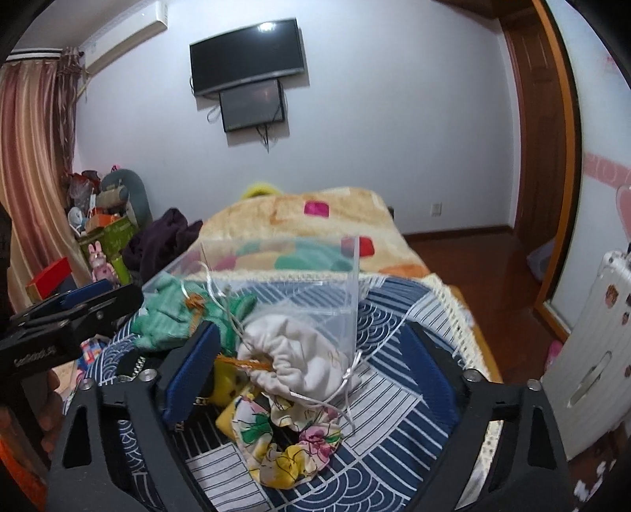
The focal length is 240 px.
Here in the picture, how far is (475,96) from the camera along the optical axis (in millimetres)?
1181

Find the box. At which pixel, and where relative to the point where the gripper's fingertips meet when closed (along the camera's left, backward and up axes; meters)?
(276,276), offset (0.053, -0.270, 0.013)

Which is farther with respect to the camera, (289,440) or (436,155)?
(436,155)

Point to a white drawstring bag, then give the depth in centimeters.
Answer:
(300, 362), 16.1 centimeters

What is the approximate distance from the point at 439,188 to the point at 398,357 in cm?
172.3

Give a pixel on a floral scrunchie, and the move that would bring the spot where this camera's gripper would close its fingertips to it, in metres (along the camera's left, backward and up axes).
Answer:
(284, 441), offset (0.020, -0.024, -0.105)

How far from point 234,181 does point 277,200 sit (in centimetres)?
83.1

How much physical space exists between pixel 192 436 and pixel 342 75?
172.6cm

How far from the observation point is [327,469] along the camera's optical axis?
13.2 centimetres

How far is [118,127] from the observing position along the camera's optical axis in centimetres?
125.0

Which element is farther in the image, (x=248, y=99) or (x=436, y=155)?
(x=436, y=155)

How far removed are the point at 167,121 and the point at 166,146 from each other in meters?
0.183

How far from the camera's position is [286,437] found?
15.8 cm

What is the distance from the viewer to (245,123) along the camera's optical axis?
4.237ft

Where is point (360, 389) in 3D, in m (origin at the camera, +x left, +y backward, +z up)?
(-0.048, -0.197, -0.117)

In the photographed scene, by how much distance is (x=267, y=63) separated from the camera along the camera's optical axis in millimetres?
1105

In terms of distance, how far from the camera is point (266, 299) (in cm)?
34.0

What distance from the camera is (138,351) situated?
17.1cm

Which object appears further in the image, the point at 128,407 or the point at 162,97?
the point at 162,97

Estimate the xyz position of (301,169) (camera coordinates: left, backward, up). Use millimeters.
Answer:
(46, -1512, 600)
